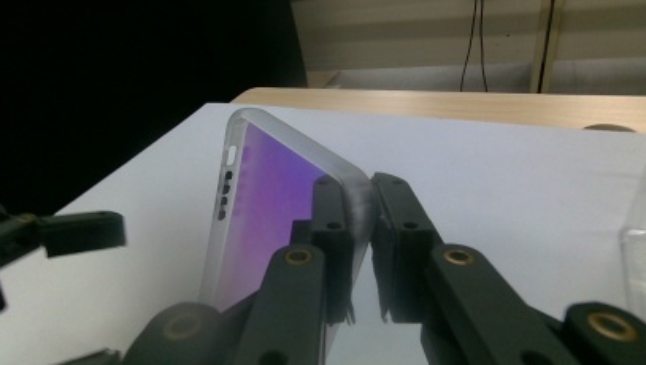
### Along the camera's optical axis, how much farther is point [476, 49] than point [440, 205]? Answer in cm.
104.2

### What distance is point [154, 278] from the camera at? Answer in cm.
30.4

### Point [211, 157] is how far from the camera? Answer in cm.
44.0

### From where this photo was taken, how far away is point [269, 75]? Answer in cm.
134.9

